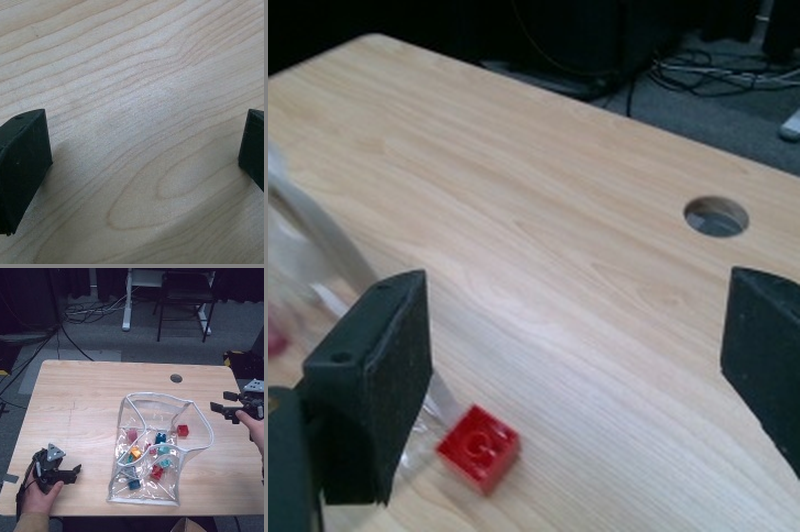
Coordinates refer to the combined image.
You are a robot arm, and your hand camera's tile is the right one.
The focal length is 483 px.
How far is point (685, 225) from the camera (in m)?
0.372
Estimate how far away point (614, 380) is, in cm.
28.7
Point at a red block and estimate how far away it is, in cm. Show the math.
Position in the image: (477, 444)
Edge pixels: (453, 428), (508, 469)
Span in the image = √((508 − 453)² + (469 − 428)²) = 69 px
Real span ≈ 3.5 cm
Distance from the camera = focal length × real span ÷ span in the image = 483 × 3.5 ÷ 69 = 24.5 cm
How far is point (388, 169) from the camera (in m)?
0.446
